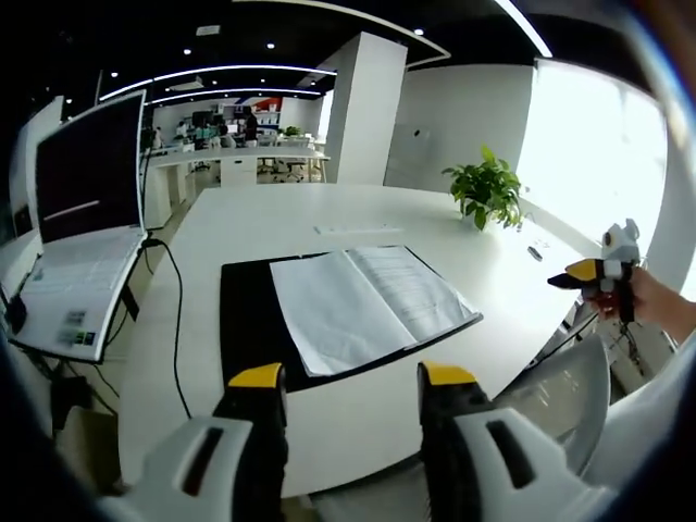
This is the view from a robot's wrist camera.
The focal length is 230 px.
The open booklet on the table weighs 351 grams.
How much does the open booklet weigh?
The open booklet weighs 351 grams.
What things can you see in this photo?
There is a white table with an open booklet on a black mat or folder, a leafy green plant, a laptop, a black cable, gripper jaws with yellow tips, and a hand holding a similar device.
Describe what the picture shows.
A wide-angle view of an office shows white pages lying open on a white table, with gripper jaws in front and a person's hand holding a device at the right.
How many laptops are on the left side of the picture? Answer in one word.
One
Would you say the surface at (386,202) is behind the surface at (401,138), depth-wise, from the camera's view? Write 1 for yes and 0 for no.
0
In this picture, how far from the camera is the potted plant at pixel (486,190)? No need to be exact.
81 cm
